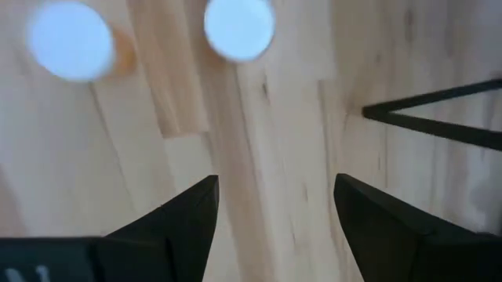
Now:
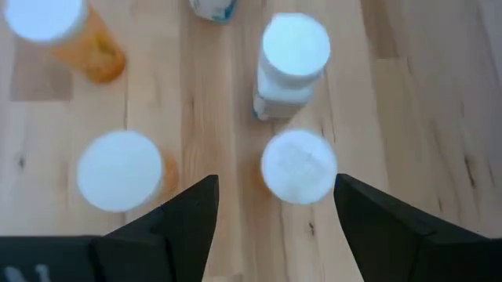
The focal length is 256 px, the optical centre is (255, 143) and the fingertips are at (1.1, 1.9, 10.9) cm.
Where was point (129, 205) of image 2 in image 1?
[89, 72]
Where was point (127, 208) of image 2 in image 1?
[89, 76]
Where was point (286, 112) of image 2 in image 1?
out of view
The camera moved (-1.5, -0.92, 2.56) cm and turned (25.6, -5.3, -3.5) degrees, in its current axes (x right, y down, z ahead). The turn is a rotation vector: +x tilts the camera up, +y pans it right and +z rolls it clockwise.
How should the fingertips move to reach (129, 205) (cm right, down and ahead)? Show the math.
Match in image 1: (89, 72)
Lens distortion: small
With the camera's turn undone = (89, 72) rotated by (-25.6, 5.3, 3.5) degrees = (126, 181)
Disparity in y = 181 - 205 = -24 px
Pixels from centre = 181 - 143 = 38 px
Depth = (focal length × move down - pixels from centre × move ahead) / disparity = (256 × (-0.92) - 38 × 2.56) / (-24) = (-235.52 - 97.28) / (-24) = -332.8 / (-24) = 13.9 cm
Right of the camera = (x - centre x) × depth / focal length = (129 - 255) × 13.9 / 256 = -6.8 cm
Down from the camera = (y - centre y) × depth / focal length = (205 - 143) × 13.9 / 256 = 3.4 cm
Offset = (right, down, depth) - fingertips = (-6.8, 3.4, 13.9) - (1.1, 1.9, 10.9) = (-7.9, 1.5, 3.0) cm
Is that point where the fingertips would close? no
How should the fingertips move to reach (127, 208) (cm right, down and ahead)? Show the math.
Match in image 1: (89, 76)
Lens distortion: small
With the camera's turn undone = (89, 76) rotated by (-25.6, 5.3, 3.5) degrees = (125, 184)
Disparity in y = 184 - 208 = -24 px
Pixels from centre = 184 - 143 = 41 px
Depth = (focal length × move down - pixels from centre × move ahead) / disparity = (256 × (-0.92) - 41 × 2.56) / (-24) = (-235.52 - 104.96) / (-24) = -340.48 / (-24) = 14.2 cm
Right of the camera = (x - centre x) × depth / focal length = (127 - 255) × 14.2 / 256 = -7.1 cm
Down from the camera = (y - centre y) × depth / focal length = (208 - 143) × 14.2 / 256 = 3.6 cm
Offset = (right, down, depth) - fingertips = (-7.1, 3.6, 14.2) - (1.1, 1.9, 10.9) = (-8.2, 1.7, 3.3) cm
Is that point where the fingertips would close? no
